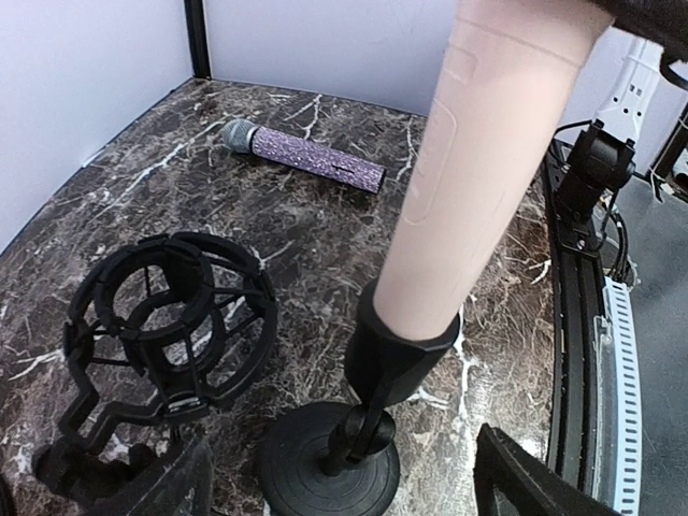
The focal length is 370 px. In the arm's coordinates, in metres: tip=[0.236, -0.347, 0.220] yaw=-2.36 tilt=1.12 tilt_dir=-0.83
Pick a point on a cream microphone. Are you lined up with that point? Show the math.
Cream microphone: pixel (517, 54)
Spot straight below the gripper: (327, 494)
Gap right in the image ~ 0.034 m
Gap up in the image ~ 0.057 m
Image right, in the arm's axes = (cos(yaw), sin(yaw)) = (cos(-2.36), sin(-2.36)) = (-0.710, -0.704)
Image up, in the arm's axes = (-sin(yaw), cos(yaw)) = (0.704, -0.710)
Move = gap right * image right + gap up * image up = 0.034 * (-0.710, -0.704) + 0.057 * (0.704, -0.710) = (0.016, -0.064) m
New position = tip + move = (0.236, -0.347) + (0.016, -0.064) = (0.252, -0.411) m
Distance to move = sqrt(0.016**2 + (-0.064)**2) = 0.066 m
Lined up (within 0.02 m)? 0.066 >= 0.02, so no
